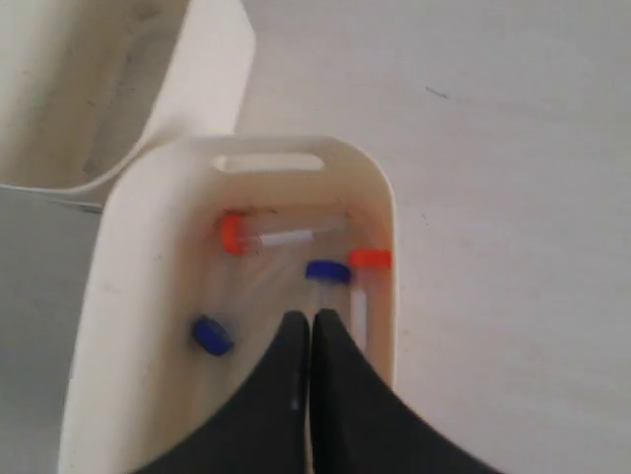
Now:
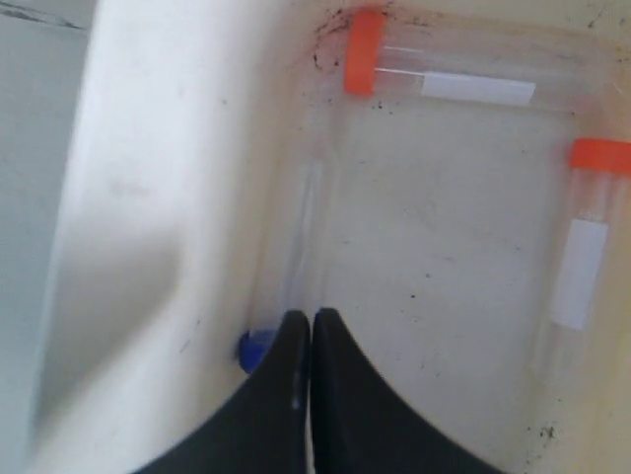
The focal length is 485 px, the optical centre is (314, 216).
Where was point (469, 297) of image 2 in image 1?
hidden
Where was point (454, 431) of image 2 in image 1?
hidden
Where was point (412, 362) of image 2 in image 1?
hidden
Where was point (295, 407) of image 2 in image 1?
on the gripper
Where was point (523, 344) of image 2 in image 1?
hidden
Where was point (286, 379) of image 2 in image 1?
on the gripper
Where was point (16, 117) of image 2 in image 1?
[77, 268]
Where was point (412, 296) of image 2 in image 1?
hidden
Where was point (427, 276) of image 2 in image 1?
hidden
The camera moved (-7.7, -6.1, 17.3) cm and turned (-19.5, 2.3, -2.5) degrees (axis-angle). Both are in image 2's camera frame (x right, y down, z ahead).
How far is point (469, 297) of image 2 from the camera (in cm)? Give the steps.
Match in image 1: hidden, so can't triangulate
Estimated depth: about 22.6 cm
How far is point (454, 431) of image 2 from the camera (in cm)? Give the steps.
Match in image 1: hidden, so can't triangulate
Estimated depth: about 23.0 cm
